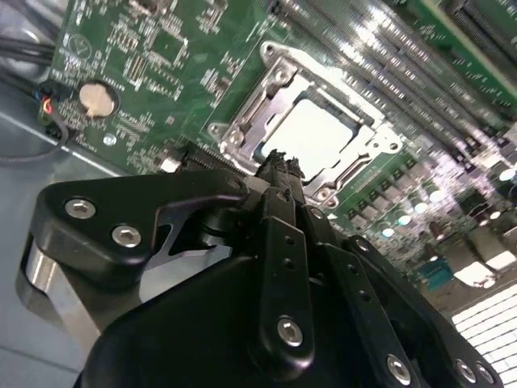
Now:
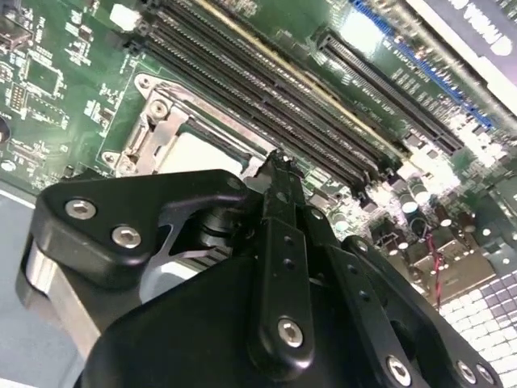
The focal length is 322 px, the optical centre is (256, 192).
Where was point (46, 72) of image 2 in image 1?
[172, 41]
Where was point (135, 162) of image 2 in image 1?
[244, 133]
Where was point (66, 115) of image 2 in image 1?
[181, 85]
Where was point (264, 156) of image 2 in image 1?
[372, 125]
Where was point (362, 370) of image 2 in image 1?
on the gripper
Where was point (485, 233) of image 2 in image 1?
out of view
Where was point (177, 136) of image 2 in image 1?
[294, 103]
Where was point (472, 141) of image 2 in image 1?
out of view
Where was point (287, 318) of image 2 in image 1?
on the gripper
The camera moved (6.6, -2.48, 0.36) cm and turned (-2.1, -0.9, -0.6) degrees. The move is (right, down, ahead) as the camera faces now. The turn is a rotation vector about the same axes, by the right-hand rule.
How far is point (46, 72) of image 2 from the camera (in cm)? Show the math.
Same point in image 1: (172, 41)
Lens distortion: small
Without the rotation = (172, 41) rotated by (2.1, 0.9, 0.6) degrees = (178, 26)
Parallax in x = 178 - 46 = 132 px
Pixels from centre = 178 - 256 = -78 px
Depth = (focal length * move right - pixels from centre * move ahead) / parallax = (322 * 6.6 - (-78) * 0.36) / 132 = (2125.2 - (-28.08)) / 132 = 2153.28 / 132 = 16.3 cm
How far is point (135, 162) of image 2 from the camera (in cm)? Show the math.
Same point in image 1: (244, 133)
Lens distortion: small
Without the rotation = (244, 133) rotated by (2.1, 0.9, 0.6) degrees = (250, 121)
Parallax in x = 250 - 135 = 115 px
Pixels from centre = 250 - 256 = -6 px
Depth = (focal length * move right - pixels from centre * move ahead) / parallax = (322 * 6.6 - (-6) * 0.36) / 115 = (2125.2 - (-2.16)) / 115 = 2127.36 / 115 = 18.5 cm
